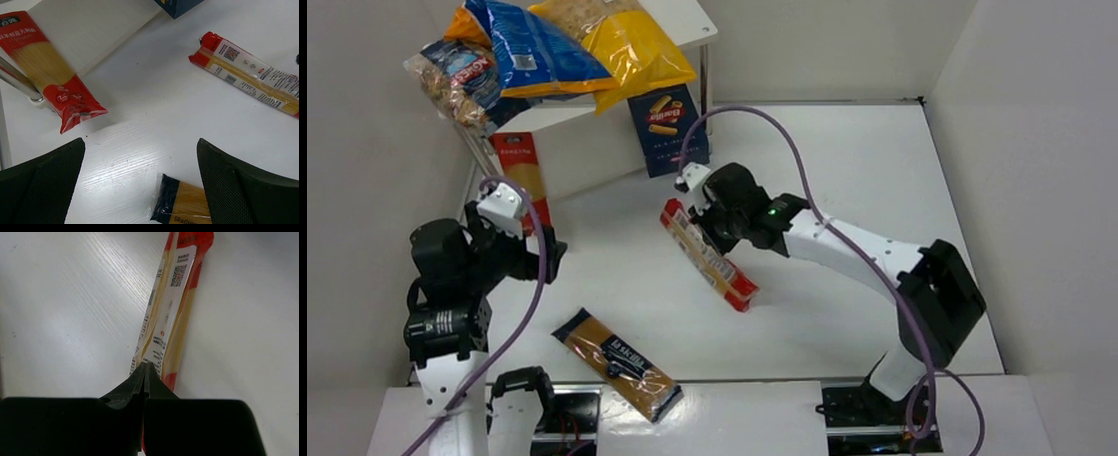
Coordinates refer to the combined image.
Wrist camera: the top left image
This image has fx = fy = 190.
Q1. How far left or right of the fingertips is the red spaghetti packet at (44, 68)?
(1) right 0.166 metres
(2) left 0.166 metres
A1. 2

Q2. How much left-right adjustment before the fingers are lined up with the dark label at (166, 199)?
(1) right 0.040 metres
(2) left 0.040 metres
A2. 1

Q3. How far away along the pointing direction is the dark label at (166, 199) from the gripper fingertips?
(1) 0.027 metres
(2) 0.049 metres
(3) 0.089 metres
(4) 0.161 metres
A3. 1

